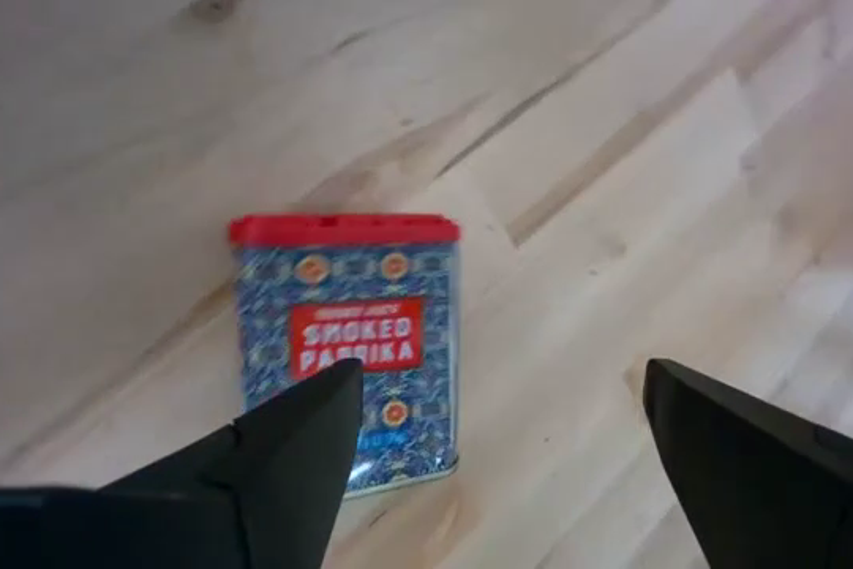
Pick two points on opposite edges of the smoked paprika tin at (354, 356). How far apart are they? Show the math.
Actual span ≈ 6.0 cm
Edge pixels: (244, 356), (455, 356)
Apparent span = 455 − 244 = 211 px
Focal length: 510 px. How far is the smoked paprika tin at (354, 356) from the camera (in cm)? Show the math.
Distance from the camera = focal length × actual span ÷ apparent span = 510 × 6.0 ÷ 211 = 14.5 cm
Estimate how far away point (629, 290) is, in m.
0.247
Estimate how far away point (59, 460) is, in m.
0.154
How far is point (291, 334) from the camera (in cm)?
13.7
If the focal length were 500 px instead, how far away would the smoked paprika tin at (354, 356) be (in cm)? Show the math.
Distance from the camera = focal length × actual span ÷ apparent span = 500 × 6.0 ÷ 211 = 14.2 cm
